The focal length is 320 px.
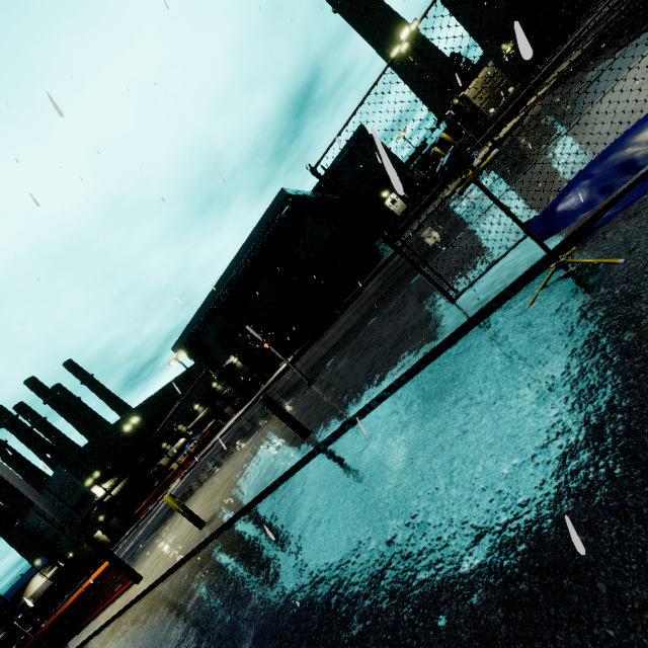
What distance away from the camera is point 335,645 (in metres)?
2.32

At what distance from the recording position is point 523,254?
4.27 meters

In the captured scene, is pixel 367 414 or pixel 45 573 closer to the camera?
pixel 367 414

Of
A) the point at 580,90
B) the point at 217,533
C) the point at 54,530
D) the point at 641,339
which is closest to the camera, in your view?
the point at 641,339

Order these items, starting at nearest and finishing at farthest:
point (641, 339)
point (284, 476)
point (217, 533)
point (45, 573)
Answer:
point (641, 339) → point (284, 476) → point (217, 533) → point (45, 573)

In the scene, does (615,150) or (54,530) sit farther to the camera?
(54,530)

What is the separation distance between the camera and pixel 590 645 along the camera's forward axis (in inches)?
51.1

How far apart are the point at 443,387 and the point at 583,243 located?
2.19 m

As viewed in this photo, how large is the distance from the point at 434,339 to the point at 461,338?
40cm

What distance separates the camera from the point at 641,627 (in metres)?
1.23

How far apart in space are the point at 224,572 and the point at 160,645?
4.83ft

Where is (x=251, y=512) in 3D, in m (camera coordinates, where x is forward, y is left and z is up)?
(6.24, 1.39, -3.64)

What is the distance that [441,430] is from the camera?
3.17 metres

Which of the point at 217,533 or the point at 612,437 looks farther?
the point at 217,533

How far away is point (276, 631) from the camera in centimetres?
298

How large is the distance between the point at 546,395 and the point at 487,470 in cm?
71

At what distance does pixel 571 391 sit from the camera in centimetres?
227

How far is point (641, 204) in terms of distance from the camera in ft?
10.6

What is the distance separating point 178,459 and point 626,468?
57079mm

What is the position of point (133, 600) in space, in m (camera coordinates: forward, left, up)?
(8.73, 5.14, -7.46)

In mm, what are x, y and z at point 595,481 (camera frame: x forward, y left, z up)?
(1721, -1444, -836)

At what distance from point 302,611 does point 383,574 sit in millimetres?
1038

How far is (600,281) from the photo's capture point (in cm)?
286
